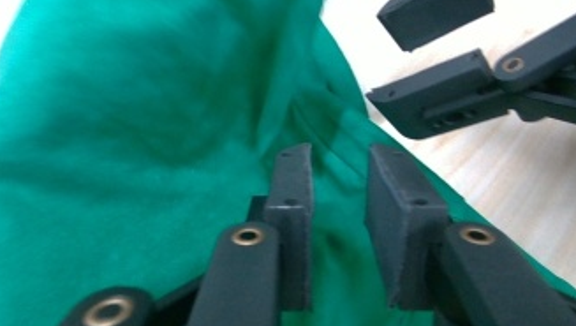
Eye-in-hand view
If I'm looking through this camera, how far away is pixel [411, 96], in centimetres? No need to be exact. ~12 cm
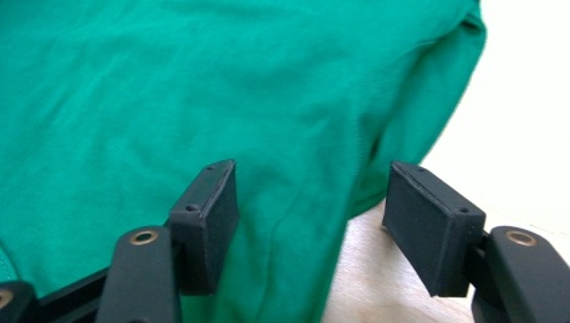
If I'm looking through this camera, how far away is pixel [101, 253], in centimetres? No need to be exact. ~10 cm
